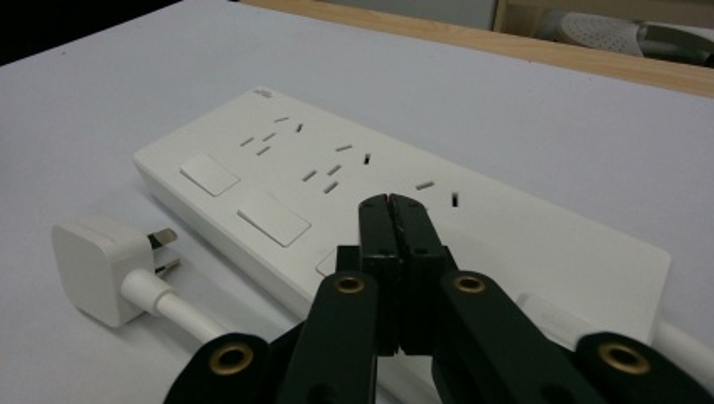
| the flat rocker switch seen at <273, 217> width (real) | 1.3 centimetres |
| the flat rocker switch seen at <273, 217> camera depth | 14.0 centimetres |
